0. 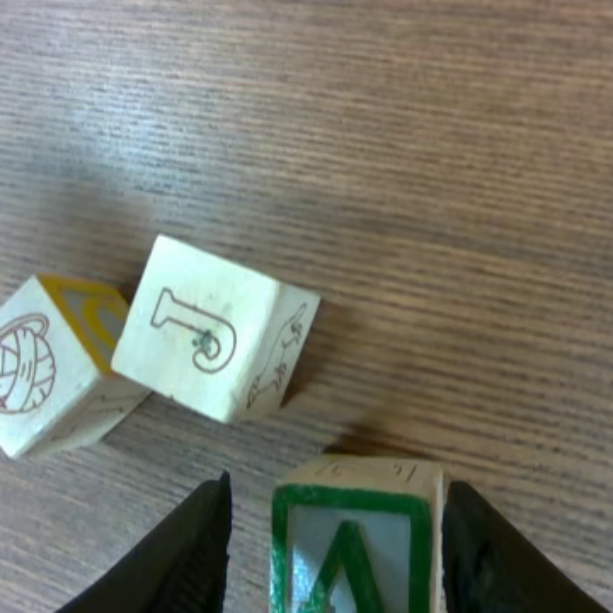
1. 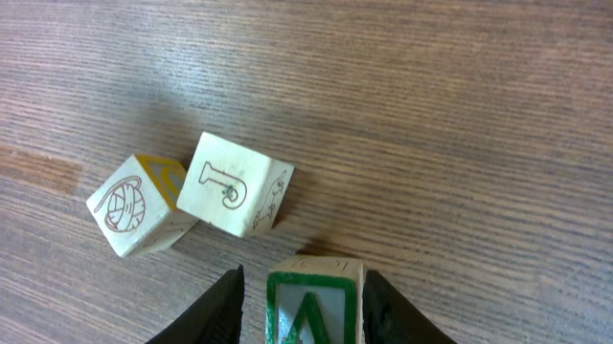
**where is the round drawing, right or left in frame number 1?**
Left.

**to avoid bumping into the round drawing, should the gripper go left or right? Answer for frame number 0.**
Right.

